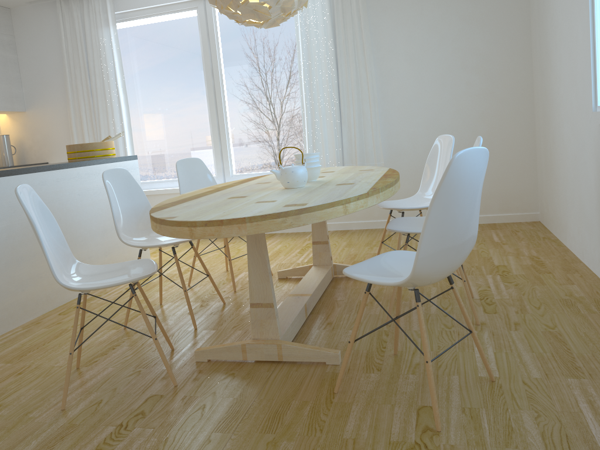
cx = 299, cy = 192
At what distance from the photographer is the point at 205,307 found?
317 cm

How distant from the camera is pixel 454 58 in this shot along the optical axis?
4740 mm

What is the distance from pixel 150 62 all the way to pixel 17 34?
1644 millimetres

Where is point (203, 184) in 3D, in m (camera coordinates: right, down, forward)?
(-0.72, -0.06, 3.86)

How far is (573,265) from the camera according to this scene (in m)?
3.32

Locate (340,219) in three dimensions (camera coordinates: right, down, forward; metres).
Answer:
(0.40, 0.27, 5.20)

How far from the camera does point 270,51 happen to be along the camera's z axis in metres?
5.25

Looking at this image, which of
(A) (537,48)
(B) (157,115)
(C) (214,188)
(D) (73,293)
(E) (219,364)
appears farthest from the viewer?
(B) (157,115)

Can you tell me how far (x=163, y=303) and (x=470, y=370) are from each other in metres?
2.01

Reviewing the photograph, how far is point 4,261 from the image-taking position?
308 centimetres

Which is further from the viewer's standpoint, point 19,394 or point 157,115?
point 157,115

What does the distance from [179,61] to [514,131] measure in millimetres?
3429

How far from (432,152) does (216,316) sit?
181 centimetres

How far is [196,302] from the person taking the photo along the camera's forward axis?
10.8 feet

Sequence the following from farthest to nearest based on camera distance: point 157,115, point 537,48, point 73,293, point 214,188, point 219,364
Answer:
1. point 157,115
2. point 537,48
3. point 73,293
4. point 214,188
5. point 219,364

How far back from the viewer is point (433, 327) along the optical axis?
252 centimetres

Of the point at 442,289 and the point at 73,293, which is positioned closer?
the point at 442,289

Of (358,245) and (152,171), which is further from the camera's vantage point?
(152,171)

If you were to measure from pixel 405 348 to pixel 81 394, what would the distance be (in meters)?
1.41

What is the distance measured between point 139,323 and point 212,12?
349cm

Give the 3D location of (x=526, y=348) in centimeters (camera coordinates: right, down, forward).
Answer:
(96, 67, 220)

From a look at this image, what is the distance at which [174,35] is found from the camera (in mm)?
5483

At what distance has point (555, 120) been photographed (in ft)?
12.7
